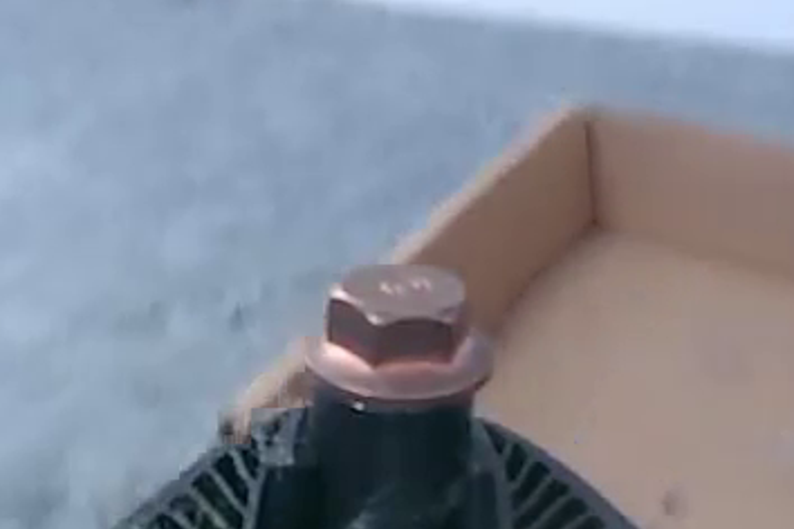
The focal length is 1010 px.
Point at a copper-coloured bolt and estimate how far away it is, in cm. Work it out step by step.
Position in the image: (402, 346)
Opposite edges: (326, 333), (476, 333)
Size in the image = 476 - 326 = 150 px
Physical size ≈ 1.7 cm
Distance from the camera = focal length * physical size / size in the image = 1010 * 1.7 / 150 = 11.4 cm
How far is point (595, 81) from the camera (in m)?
0.389
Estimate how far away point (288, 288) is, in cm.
29.3
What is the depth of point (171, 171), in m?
0.353
